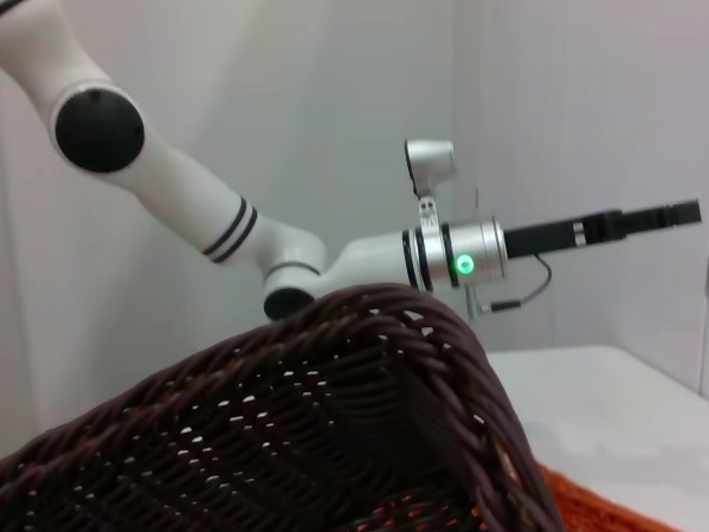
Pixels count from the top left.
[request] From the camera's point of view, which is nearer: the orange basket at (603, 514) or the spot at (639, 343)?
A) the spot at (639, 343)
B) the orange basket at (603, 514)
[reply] B
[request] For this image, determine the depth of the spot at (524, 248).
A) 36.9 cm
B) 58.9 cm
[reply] B
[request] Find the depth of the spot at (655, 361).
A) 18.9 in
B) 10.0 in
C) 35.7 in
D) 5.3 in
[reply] C
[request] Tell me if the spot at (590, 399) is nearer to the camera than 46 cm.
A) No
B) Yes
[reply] A
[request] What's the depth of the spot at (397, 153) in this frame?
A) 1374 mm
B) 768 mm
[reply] A
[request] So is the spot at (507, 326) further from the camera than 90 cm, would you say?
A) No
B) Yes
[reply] B
